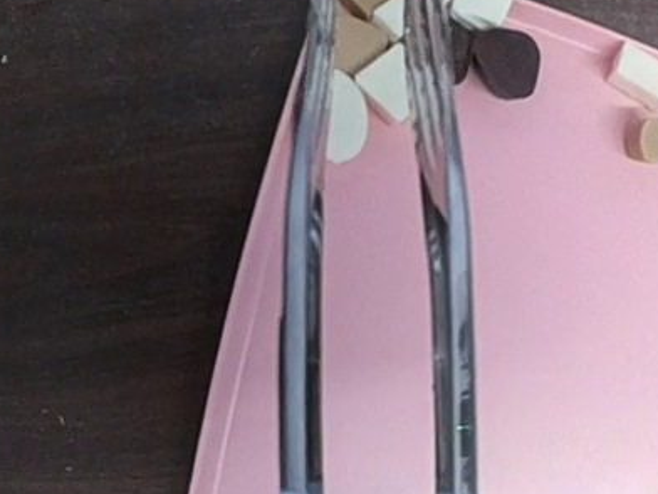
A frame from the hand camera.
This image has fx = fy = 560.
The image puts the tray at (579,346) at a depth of 22.5 cm.
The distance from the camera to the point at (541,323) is 22.7 cm.
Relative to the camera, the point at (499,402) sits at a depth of 22.0 cm.
